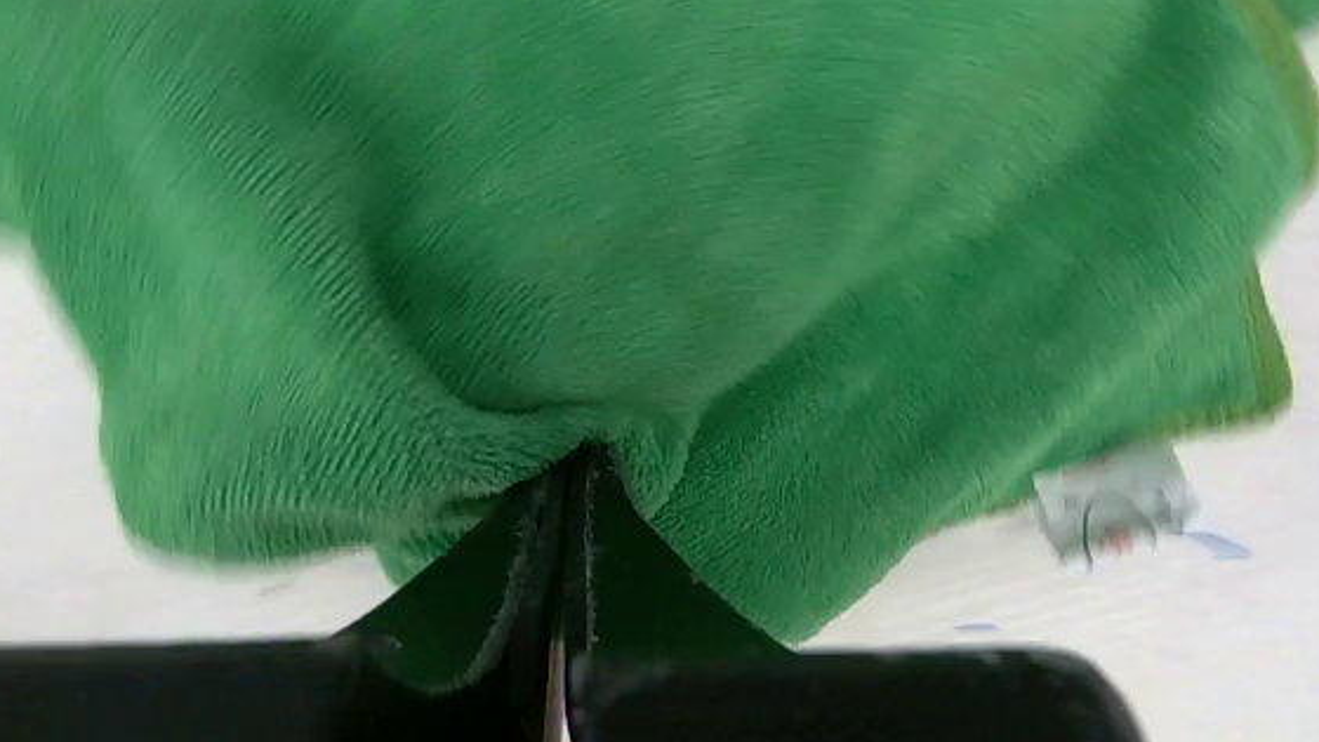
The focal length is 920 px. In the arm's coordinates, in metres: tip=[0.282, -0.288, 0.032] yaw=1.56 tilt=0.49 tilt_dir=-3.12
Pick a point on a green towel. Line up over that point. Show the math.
Green towel: at (799, 116)
Where the gripper would land: (580, 442)
Gap right in the picture ≈ 0.032 m
Gap up in the picture ≈ 0.052 m
Picture right, in the arm's axes = (cos(yaw), sin(yaw)) = (cos(1.56), sin(1.56)) = (0.011, 1.000)
Picture up, in the arm's axes = (-sin(yaw), cos(yaw)) = (-1.000, 0.011)
Move = gap right × picture right + gap up × picture up = 0.032 × (0.011, 1.000) + 0.052 × (-1.000, 0.011) = (-0.052, 0.033) m
Target = tip + move = (0.282, -0.288) + (-0.052, 0.033) = (0.230, -0.255) m
Length of the move = √((-0.052)² + 0.033²) = 0.062 m
Lined up already (within 0.02 m)? 0.062 ≥ 0.02, so no
